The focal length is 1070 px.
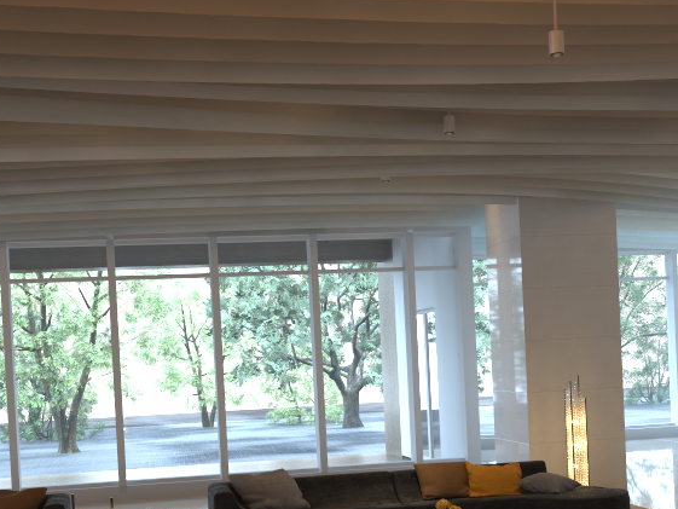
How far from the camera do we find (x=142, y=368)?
47.8 feet

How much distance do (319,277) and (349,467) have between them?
271 centimetres

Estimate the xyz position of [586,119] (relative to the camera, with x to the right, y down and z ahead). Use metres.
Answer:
(2.07, -1.12, 9.15)

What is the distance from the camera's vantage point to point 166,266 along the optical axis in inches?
582

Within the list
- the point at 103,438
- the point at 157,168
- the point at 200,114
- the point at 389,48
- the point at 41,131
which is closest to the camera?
the point at 389,48

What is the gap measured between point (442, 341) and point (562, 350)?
276 cm

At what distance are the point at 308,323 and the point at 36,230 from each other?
3.85m

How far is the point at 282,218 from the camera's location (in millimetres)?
14059

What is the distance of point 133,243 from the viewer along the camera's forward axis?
14644mm

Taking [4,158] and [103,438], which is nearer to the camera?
[4,158]

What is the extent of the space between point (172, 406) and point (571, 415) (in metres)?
5.65

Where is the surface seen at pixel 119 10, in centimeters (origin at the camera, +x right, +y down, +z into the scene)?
(-122, -134, 617)

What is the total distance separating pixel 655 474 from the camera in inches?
558

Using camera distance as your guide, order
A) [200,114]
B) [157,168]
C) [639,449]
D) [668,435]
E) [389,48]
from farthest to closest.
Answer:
[668,435]
[639,449]
[157,168]
[200,114]
[389,48]

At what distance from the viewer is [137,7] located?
20.3 feet

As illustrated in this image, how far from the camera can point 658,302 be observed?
20.3 meters

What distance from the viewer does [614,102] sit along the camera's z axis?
8096 millimetres

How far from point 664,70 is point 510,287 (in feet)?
20.6

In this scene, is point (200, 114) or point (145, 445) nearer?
point (200, 114)

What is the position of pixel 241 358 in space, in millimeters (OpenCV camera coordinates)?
(-1360, 1443, 14829)

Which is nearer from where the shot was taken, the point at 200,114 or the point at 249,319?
the point at 200,114

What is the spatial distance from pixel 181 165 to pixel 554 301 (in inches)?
201

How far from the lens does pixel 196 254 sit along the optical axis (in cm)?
1487
